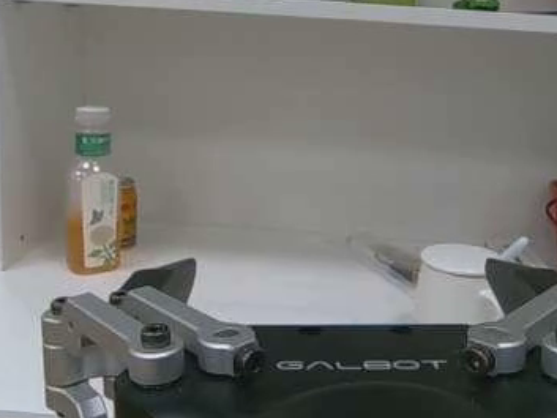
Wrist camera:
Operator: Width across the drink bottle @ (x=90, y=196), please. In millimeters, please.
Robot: approx. 56 mm
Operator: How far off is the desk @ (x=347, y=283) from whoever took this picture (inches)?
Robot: approx. 30 in
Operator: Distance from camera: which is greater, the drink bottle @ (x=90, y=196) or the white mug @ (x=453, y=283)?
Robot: the drink bottle
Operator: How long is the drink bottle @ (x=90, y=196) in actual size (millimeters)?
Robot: approx. 197 mm
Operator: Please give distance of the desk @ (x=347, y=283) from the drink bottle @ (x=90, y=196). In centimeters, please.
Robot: approx. 32 cm
